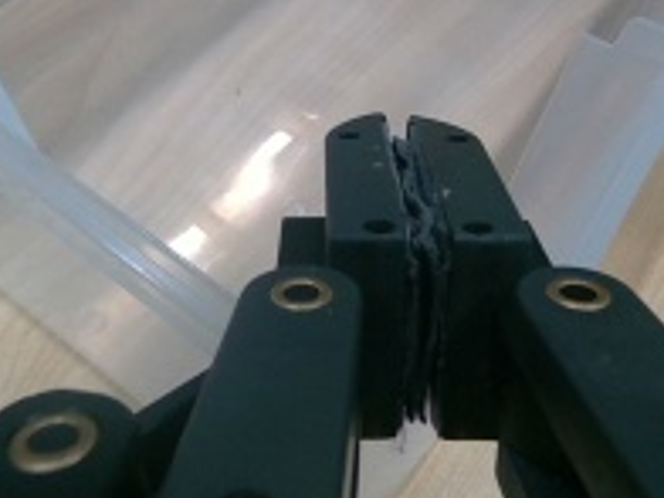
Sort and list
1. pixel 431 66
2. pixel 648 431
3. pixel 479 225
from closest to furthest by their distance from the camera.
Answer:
pixel 648 431 < pixel 479 225 < pixel 431 66

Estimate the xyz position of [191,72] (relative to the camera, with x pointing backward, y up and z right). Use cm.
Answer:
(-25.7, 6.2, -5.0)

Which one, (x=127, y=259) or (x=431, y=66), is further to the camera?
(x=431, y=66)

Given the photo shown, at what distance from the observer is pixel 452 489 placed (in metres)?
0.191

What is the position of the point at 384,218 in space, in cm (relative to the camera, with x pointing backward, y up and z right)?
(-9.0, 0.4, 0.6)

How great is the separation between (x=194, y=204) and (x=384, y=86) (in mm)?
83

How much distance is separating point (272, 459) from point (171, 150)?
19.4 cm

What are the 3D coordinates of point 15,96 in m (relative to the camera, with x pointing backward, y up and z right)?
(-0.244, 0.051, -0.106)

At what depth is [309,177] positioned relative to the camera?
0.781 feet

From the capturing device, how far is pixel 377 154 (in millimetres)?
110

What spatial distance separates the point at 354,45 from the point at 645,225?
0.121 meters

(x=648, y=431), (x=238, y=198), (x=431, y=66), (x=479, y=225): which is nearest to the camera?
(x=648, y=431)

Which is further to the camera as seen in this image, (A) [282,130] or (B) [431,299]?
(A) [282,130]

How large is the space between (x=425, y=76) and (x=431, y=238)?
0.614 ft

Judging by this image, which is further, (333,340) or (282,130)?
(282,130)

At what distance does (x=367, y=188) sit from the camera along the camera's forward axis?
9.8 centimetres

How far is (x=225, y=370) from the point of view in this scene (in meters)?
0.067

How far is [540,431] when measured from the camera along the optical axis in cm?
7.5

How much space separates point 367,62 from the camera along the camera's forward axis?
0.267 m

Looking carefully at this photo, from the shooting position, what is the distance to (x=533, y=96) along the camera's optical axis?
0.873 ft

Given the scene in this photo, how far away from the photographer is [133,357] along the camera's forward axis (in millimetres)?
195

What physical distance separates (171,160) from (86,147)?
28 millimetres

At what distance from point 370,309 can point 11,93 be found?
203 mm
